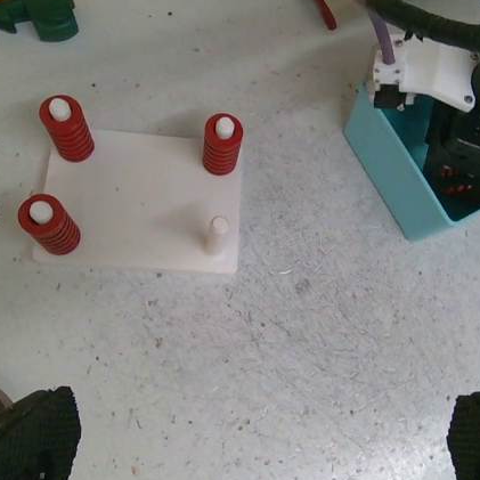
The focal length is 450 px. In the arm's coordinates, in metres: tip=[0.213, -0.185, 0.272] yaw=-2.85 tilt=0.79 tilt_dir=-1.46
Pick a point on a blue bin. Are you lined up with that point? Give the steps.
Blue bin: pixel (387, 138)
Where the gripper would land if it went straight down: (211, 413)
Error right in the picture ~ 0.135 m
Error up in the picture ~ 0.216 m
Picture right, in the arm's axes = (cos(yaw), sin(yaw)) = (cos(-2.85), sin(-2.85)) = (-0.958, -0.287)
Picture up, in the arm's axes = (-sin(yaw), cos(yaw)) = (0.287, -0.958)
Move = error right * picture right + error up * picture up = 0.135 * (-0.958, -0.287) + 0.216 * (0.287, -0.958) = (-0.067, -0.246) m
Goal = tip + move = (0.213, -0.185) + (-0.067, -0.246) = (0.146, -0.431) m
Distance to move = sqrt((-0.067)**2 + (-0.246)**2) = 0.255 m
Lined up (within 0.02 m)? 0.255 >= 0.02, so no
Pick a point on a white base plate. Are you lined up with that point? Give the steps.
White base plate: pixel (143, 198)
Where the gripper would land if it went straight down: (211, 413)
Error right in the picture ~ -0.063 m
Error up in the picture ~ 0.168 m
Picture right, in the arm's axes = (cos(yaw), sin(yaw)) = (cos(-2.85), sin(-2.85)) = (-0.958, -0.287)
Picture up, in the arm's axes = (-sin(yaw), cos(yaw)) = (0.287, -0.958)
Move = error right * picture right + error up * picture up = -0.063 * (-0.958, -0.287) + 0.168 * (0.287, -0.958) = (0.109, -0.143) m
Goal = tip + move = (0.213, -0.185) + (0.109, -0.143) = (0.322, -0.328) m
Distance to move = sqrt(0.109**2 + (-0.143)**2) = 0.180 m
Lined up (within 0.02 m)? 0.180 >= 0.02, so no
